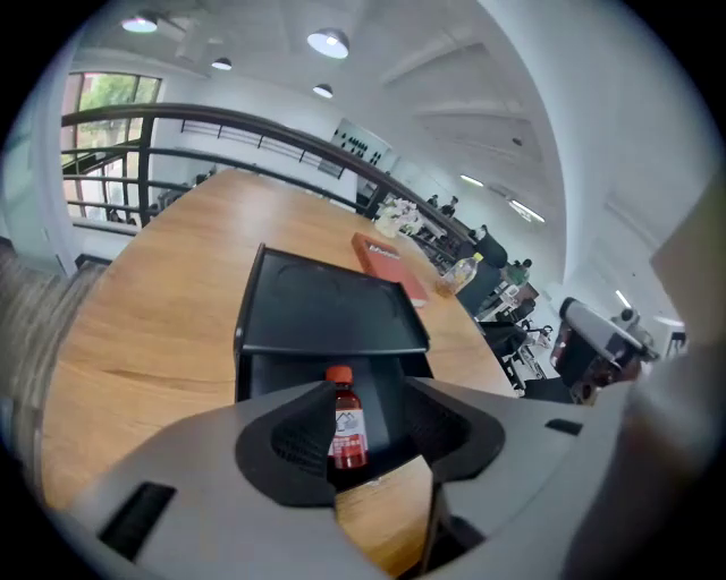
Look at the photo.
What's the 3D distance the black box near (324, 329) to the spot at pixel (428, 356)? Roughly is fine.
about 27 cm
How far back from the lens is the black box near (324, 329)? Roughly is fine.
about 18 cm
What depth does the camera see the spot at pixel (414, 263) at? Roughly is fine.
about 74 cm
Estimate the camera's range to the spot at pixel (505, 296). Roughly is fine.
about 248 cm
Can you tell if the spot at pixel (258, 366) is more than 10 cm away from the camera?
yes
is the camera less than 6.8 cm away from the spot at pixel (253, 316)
no
